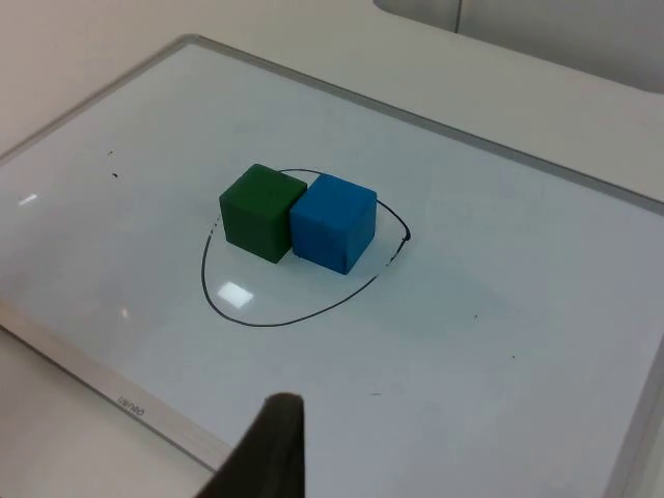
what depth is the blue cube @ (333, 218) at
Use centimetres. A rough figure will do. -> Looks like 46 centimetres.
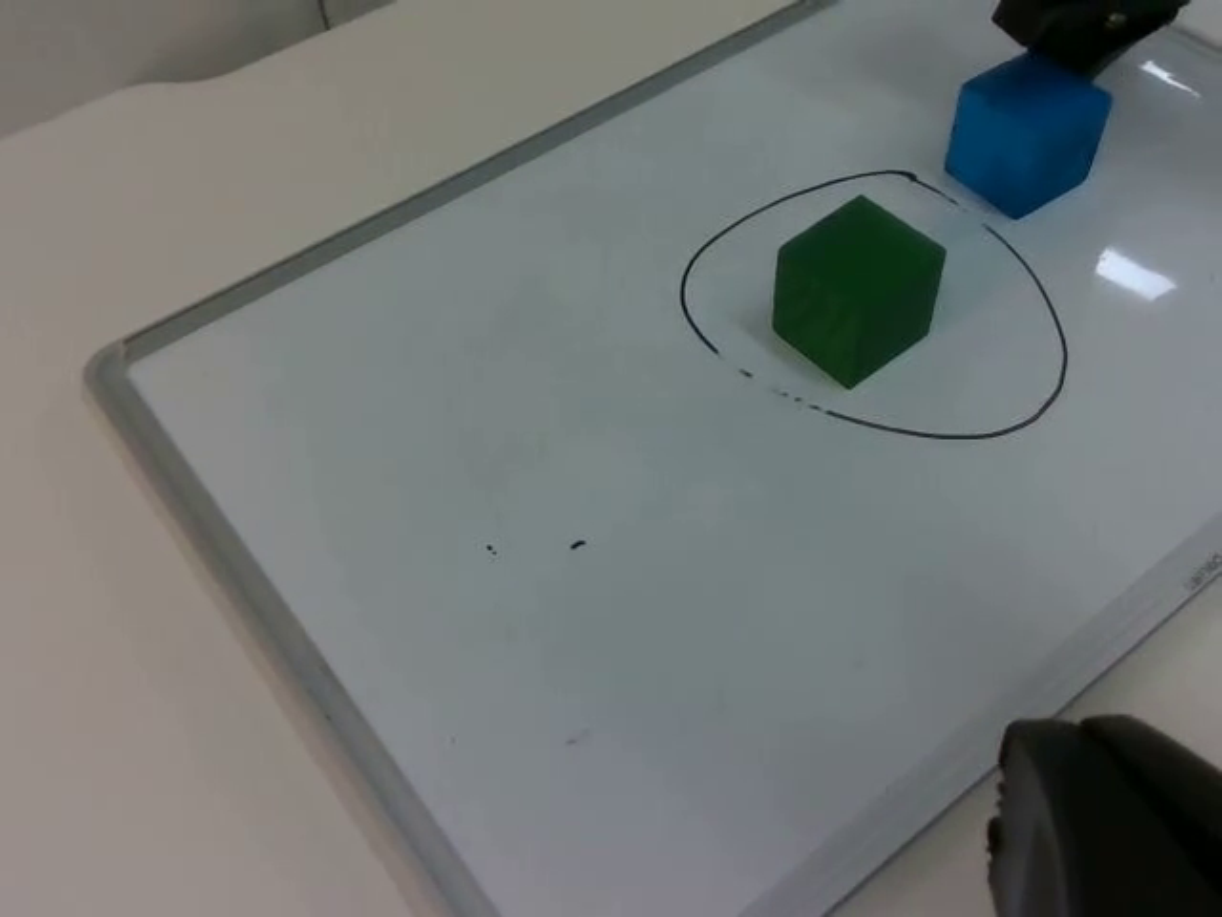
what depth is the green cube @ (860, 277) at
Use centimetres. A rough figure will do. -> Looks like 47 centimetres.
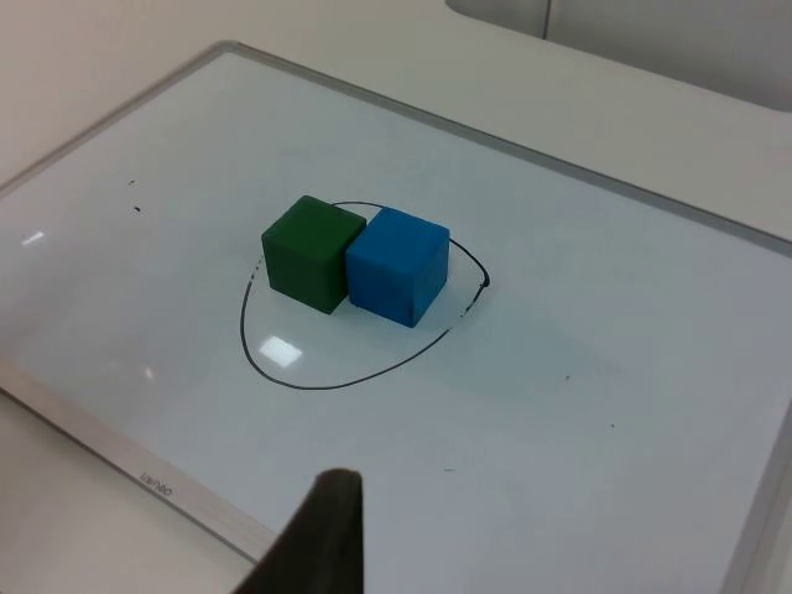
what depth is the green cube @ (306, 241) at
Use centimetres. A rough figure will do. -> Looks like 48 centimetres.
